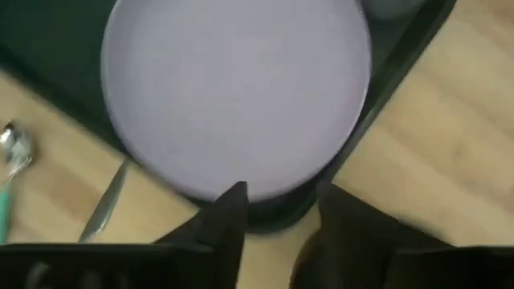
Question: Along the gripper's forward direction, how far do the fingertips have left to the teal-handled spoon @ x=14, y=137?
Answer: Looks like 19.3 centimeters.

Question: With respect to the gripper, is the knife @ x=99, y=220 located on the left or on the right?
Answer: I'm going with left.

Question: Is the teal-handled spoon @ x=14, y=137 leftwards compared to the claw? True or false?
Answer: True

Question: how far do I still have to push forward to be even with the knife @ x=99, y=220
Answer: About 16.0 centimeters along the axis.

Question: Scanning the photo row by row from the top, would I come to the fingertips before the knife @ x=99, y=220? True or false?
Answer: True.

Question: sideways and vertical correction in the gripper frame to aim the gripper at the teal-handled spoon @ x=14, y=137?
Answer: It's 29.8 centimeters left and 4.2 centimeters down in the gripper's frame.

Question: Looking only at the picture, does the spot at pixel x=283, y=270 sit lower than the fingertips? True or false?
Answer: True.

